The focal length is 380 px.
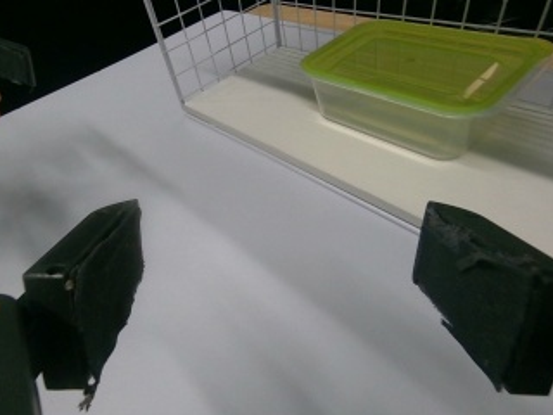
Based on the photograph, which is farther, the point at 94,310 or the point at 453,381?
the point at 453,381

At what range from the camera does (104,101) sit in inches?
18.20

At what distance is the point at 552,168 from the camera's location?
263 millimetres

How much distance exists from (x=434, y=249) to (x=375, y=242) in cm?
17.2

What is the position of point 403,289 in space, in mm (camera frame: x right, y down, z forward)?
(74, 48, 229)

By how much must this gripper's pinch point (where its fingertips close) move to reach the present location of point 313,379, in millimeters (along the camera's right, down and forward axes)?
(21, 83, 85)

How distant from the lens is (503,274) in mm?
69

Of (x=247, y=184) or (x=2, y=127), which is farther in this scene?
(x=2, y=127)

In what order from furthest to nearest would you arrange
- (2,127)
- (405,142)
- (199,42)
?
(199,42), (2,127), (405,142)

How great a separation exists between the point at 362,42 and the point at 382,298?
234 millimetres

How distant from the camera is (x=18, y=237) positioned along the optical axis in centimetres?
30.2

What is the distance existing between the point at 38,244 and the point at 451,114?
32.0 centimetres

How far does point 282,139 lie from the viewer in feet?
1.075

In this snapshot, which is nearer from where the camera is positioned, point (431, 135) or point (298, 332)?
point (298, 332)

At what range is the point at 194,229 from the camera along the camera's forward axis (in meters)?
0.285

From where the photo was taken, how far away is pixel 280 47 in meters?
0.466

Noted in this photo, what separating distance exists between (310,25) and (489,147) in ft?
1.051

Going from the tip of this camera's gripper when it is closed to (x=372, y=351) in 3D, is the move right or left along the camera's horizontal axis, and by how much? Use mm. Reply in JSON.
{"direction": "right", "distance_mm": 52}

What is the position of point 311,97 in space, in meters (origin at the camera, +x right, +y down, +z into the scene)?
(0.034, -0.107, 0.370)

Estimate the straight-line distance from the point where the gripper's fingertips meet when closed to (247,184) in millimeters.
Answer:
204

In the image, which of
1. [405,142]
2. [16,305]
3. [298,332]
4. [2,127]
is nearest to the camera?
[16,305]

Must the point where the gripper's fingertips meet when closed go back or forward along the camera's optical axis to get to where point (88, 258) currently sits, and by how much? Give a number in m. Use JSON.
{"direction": "back", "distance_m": 0.048}

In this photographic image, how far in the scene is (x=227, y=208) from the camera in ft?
0.970

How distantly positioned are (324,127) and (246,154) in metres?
0.073

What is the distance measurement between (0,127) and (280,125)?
0.379 m

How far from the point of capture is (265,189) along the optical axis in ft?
1.006

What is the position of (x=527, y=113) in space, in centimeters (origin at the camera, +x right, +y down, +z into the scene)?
(19.3, -7.3, 30.8)
